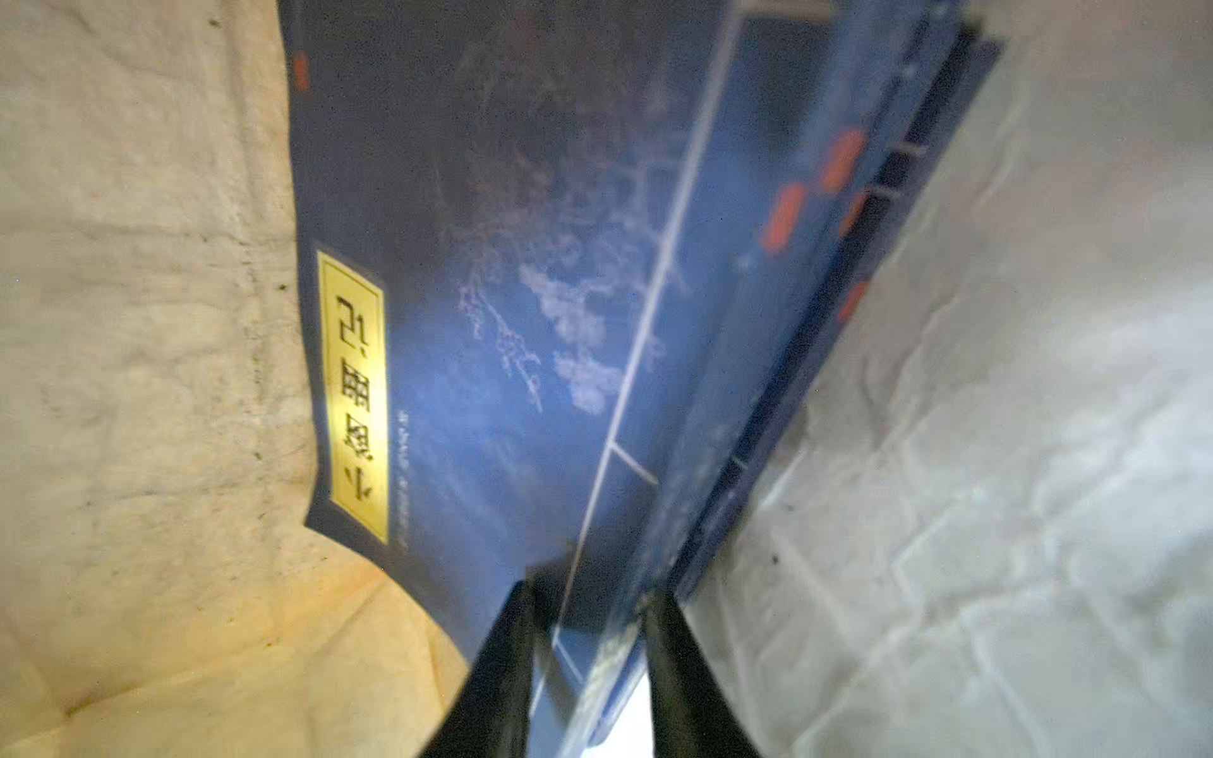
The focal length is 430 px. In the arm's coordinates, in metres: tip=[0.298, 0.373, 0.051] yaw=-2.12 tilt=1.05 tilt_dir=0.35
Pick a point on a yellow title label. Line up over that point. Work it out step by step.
Yellow title label: pixel (354, 393)
Where the gripper would land: (595, 612)
Gap right in the picture ≈ -0.061 m
Gap up in the picture ≈ 0.046 m
Picture right, in the arm's axes = (cos(yaw), sin(yaw)) = (cos(-2.12), sin(-2.12)) = (-0.522, -0.853)
Picture up, in the arm's axes = (-sin(yaw), cos(yaw)) = (0.853, -0.522)
Move = gap right × picture right + gap up × picture up = -0.061 × (-0.522, -0.853) + 0.046 × (0.853, -0.522) = (0.071, 0.028) m
New position = tip + move = (0.298, 0.373) + (0.071, 0.028) = (0.369, 0.401) m
Length of the move = √(0.071² + 0.028²) = 0.076 m
Lined up already (within 0.02 m)? 0.076 ≥ 0.02, so no
